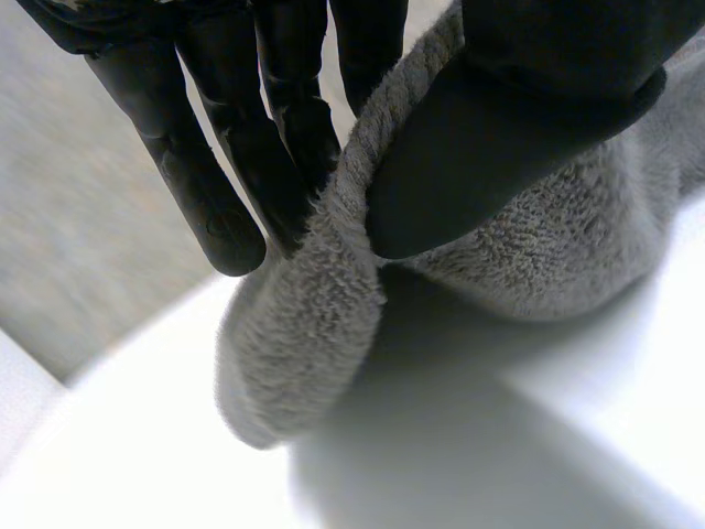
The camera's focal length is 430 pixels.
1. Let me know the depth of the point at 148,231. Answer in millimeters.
~626 mm
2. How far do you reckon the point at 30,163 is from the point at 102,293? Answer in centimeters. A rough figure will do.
~20 cm
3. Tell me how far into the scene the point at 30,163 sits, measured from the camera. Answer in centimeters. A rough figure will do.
~57 cm
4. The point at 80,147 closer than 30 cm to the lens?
no
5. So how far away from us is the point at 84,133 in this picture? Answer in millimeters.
~576 mm
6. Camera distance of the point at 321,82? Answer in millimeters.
~654 mm
